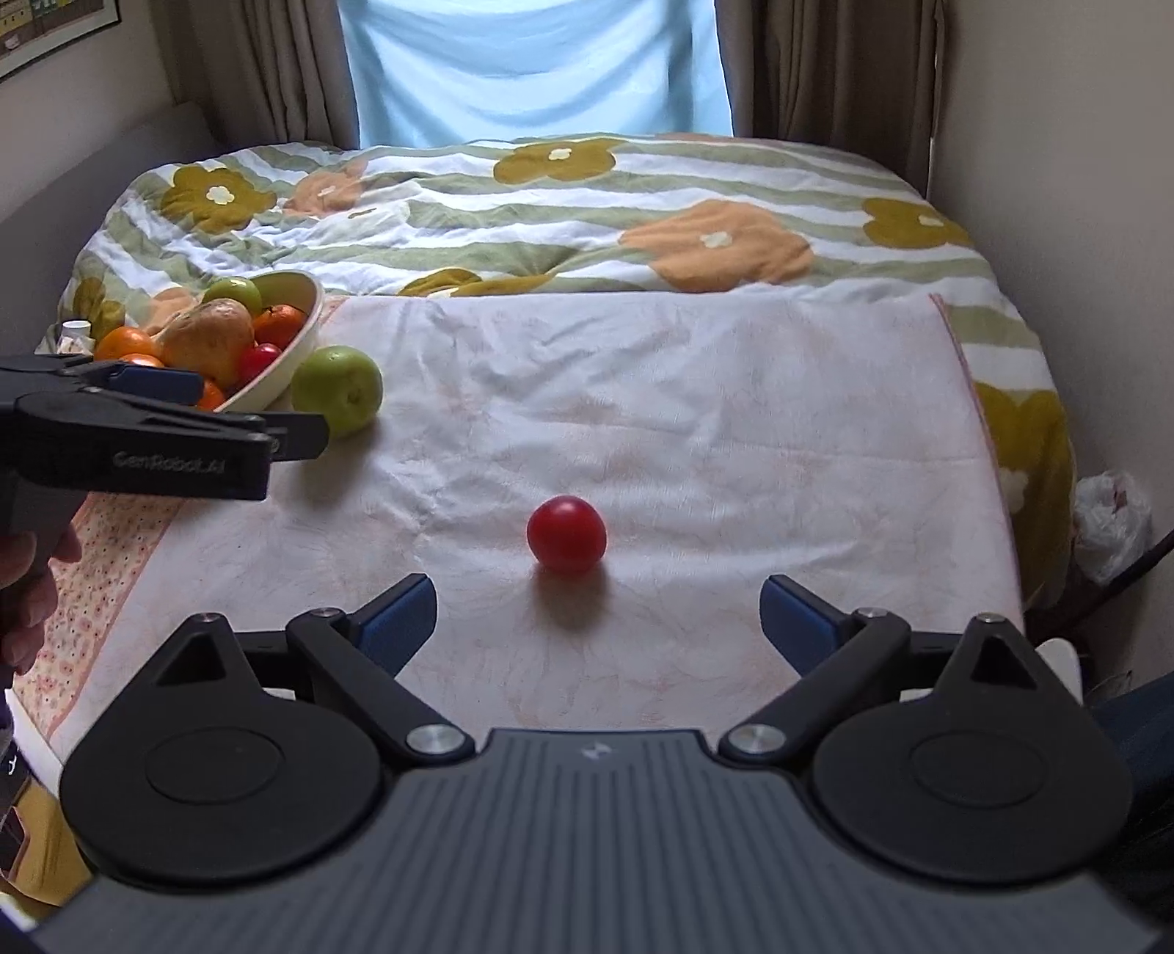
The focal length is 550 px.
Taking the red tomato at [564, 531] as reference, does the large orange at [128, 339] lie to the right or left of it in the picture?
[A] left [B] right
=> A
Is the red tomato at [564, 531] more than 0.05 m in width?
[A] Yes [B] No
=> B
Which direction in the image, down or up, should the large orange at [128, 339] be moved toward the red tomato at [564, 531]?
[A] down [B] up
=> A
